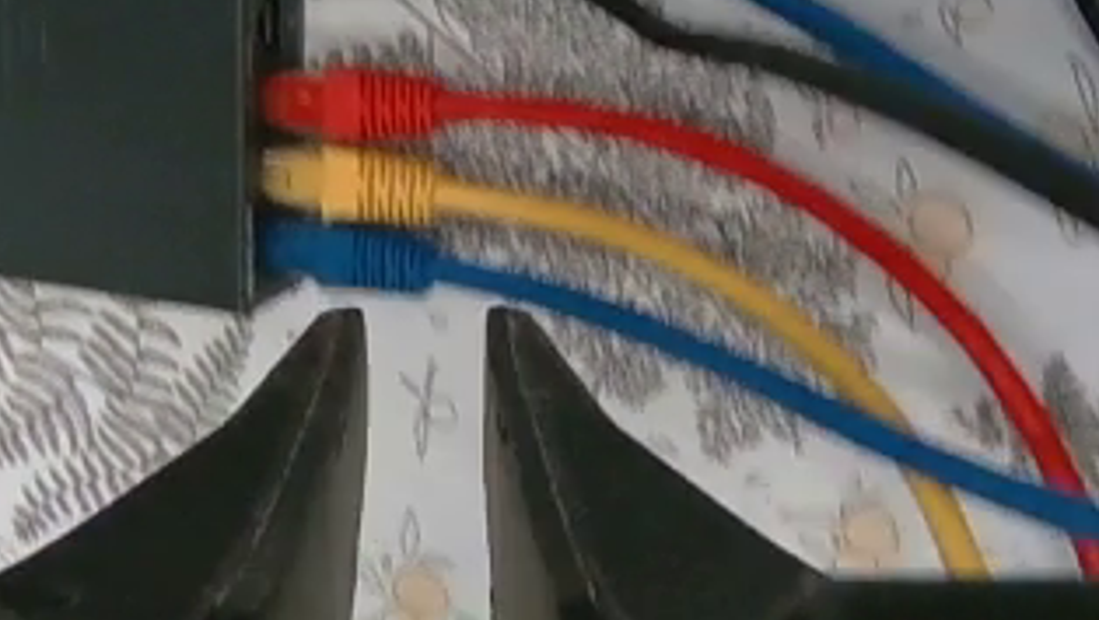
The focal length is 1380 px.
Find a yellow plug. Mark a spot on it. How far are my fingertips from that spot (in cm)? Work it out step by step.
Where the fingertips would meet: pixel (422, 340), depth ≈ 14.9 cm
Yellow plug: pixel (344, 183), depth ≈ 26.2 cm
Forward = object depth − fingertip depth = 26.2 − 14.9 = 11.3 cm
Right of the fingertips ≈ -1.6 cm
Down from the fingertips ≈ -1.5 cm
Straight-line distance = √(forward² + right² + down²) = √(11.3² + (-1.6)² + (-1.5)²) = 11.5 cm
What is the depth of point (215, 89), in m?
0.259
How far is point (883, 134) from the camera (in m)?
0.240
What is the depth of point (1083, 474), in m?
0.237
